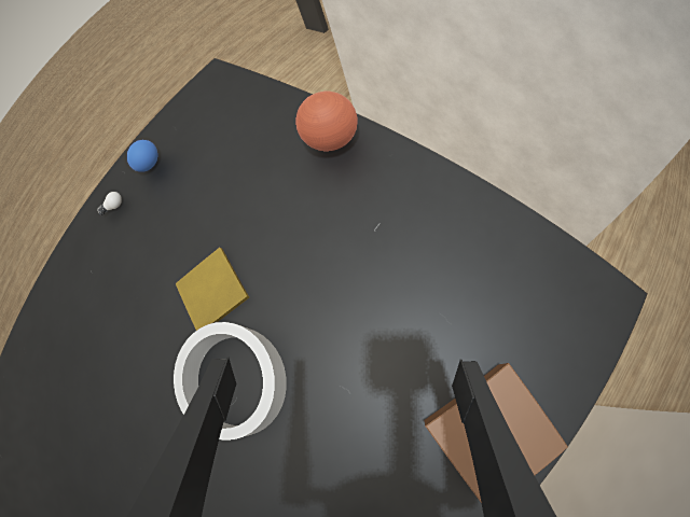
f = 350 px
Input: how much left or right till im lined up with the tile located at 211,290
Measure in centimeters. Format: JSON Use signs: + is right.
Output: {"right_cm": -12.0}
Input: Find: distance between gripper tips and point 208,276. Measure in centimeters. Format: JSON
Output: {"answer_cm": 22.1}
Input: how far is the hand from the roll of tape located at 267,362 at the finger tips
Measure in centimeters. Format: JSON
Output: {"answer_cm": 14.1}
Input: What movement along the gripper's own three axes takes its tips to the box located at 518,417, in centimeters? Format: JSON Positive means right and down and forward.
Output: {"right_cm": 11.2, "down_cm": 8.5, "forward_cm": 3.1}
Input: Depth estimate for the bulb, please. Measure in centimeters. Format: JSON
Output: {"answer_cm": 35.5}
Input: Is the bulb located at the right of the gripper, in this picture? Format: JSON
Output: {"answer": false}
